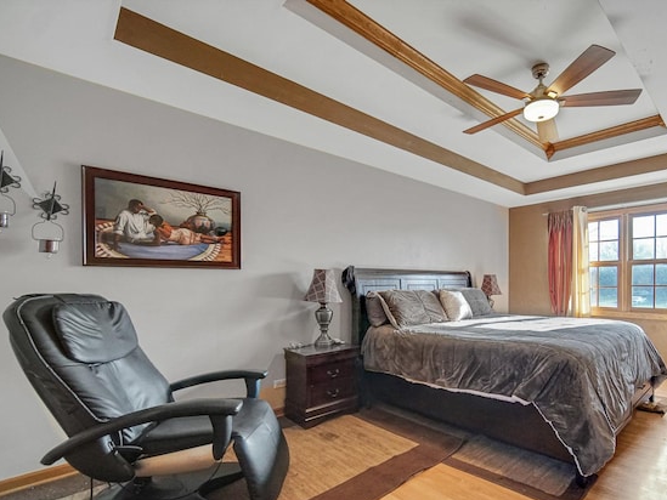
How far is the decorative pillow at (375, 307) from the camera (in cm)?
344.1
